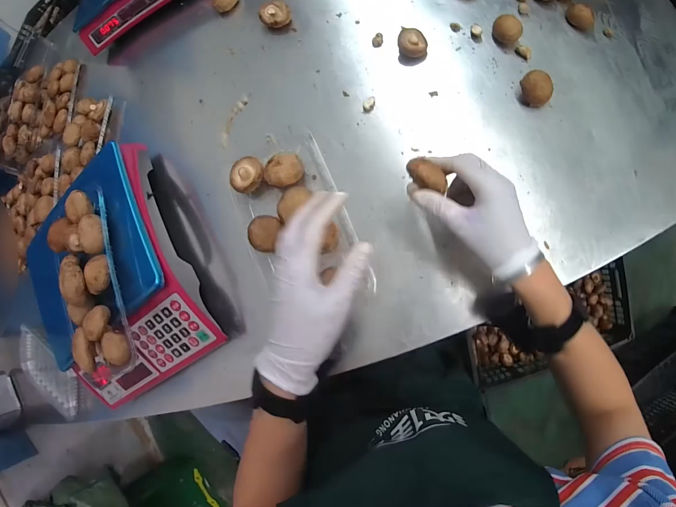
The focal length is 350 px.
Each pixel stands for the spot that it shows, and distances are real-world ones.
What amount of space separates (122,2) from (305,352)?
0.719 m

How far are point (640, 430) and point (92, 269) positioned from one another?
0.620 meters

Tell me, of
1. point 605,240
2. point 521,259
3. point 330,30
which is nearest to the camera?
point 521,259

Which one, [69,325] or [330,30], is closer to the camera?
[69,325]

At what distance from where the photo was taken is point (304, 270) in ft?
0.894

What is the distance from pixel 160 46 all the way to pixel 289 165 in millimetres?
422

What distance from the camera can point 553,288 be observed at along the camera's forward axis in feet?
0.913

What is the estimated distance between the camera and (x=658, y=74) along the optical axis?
1.091 ft

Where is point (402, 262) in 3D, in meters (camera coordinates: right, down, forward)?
(0.076, 0.011, 0.411)

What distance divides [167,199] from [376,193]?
0.985 feet

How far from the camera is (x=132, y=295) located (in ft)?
1.196

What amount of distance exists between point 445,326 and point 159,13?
2.543 ft

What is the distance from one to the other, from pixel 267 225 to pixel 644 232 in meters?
0.507

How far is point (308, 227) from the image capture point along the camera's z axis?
28.7 cm

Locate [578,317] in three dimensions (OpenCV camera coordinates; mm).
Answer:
(222, 64, 268)

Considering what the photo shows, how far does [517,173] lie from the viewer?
0.390m

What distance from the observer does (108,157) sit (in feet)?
1.239

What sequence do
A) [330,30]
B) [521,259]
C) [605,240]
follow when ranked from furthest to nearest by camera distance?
[330,30] → [605,240] → [521,259]

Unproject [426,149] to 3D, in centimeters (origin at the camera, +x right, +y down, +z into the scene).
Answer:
(10.9, -12.9, 41.0)

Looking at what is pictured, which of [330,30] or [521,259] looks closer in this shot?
[521,259]

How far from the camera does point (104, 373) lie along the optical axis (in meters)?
0.423

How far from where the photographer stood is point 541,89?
35.6 centimetres

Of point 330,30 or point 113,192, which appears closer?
point 113,192
